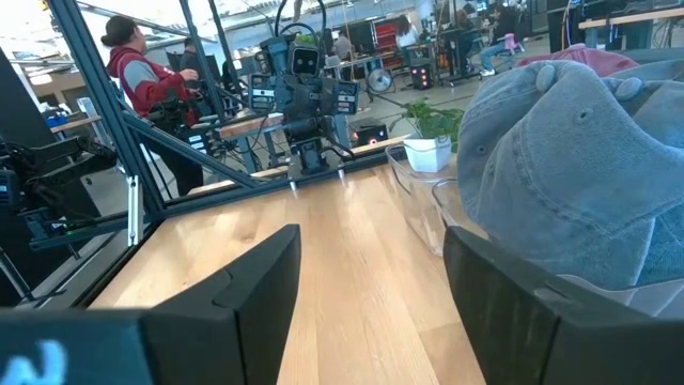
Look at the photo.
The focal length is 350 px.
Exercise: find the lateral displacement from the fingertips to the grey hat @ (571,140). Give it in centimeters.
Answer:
Right by 11.5 cm.
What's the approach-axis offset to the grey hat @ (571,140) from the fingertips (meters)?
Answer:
0.092 m.
